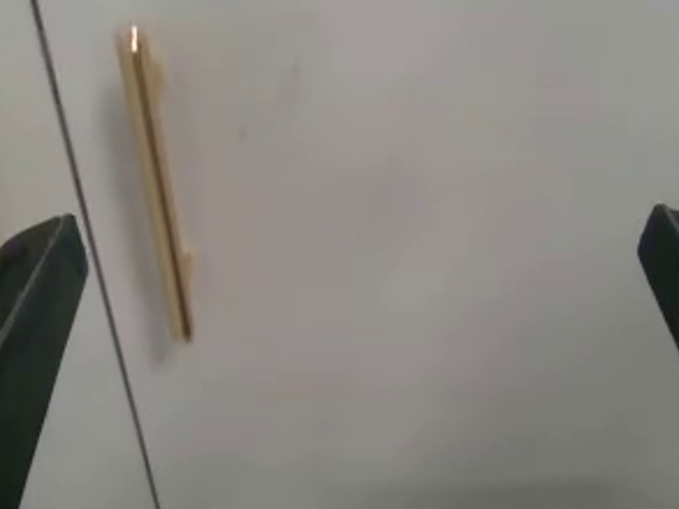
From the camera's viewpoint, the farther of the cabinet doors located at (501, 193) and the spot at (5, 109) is the cabinet doors located at (501, 193).
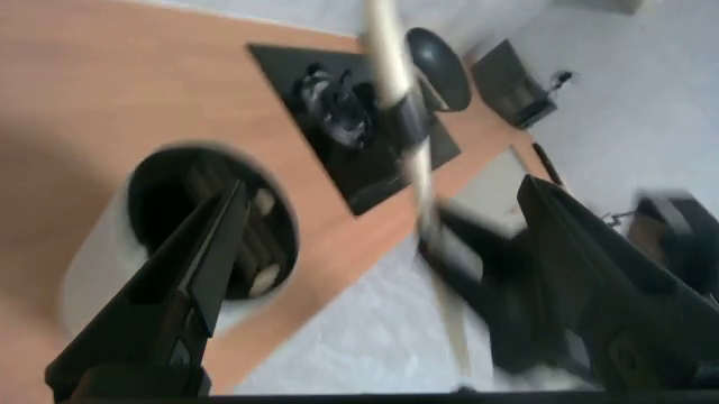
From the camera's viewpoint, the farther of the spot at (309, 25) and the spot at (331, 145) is the spot at (309, 25).
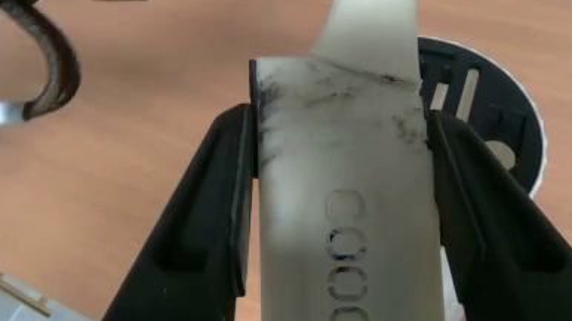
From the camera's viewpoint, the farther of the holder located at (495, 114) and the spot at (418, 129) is the holder located at (495, 114).
